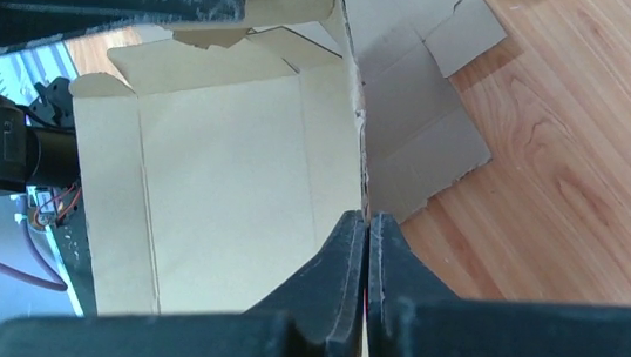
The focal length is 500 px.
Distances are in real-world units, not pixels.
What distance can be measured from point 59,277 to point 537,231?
0.495 meters

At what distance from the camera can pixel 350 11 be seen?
447 mm

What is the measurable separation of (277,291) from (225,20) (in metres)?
0.080

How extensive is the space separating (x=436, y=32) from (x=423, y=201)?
140 millimetres

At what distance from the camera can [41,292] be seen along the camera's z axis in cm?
60.4

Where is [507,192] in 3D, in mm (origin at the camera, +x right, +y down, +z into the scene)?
(148, 10, 375)

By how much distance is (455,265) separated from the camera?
1.281ft

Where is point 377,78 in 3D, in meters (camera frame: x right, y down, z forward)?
(0.054, -0.087, 0.431)

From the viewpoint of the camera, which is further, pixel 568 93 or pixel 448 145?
pixel 448 145

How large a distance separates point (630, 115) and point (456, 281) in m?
0.177

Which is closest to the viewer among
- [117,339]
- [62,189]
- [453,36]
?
[117,339]

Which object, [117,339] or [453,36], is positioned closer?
[117,339]

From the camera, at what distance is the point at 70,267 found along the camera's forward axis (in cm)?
58.4

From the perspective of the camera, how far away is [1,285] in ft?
2.094

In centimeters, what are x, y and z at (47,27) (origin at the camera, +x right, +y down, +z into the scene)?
(-7.0, -4.0, 13.9)

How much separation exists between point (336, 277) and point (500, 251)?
0.315 metres

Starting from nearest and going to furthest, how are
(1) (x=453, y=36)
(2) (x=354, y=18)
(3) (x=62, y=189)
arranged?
(1) (x=453, y=36)
(2) (x=354, y=18)
(3) (x=62, y=189)

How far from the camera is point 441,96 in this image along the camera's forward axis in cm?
40.2

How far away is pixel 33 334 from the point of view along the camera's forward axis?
1.40 inches

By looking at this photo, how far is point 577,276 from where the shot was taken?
1.143 feet

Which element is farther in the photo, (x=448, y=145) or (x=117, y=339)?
(x=448, y=145)

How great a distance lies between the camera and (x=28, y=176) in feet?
1.710

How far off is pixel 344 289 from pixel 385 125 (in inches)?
13.66
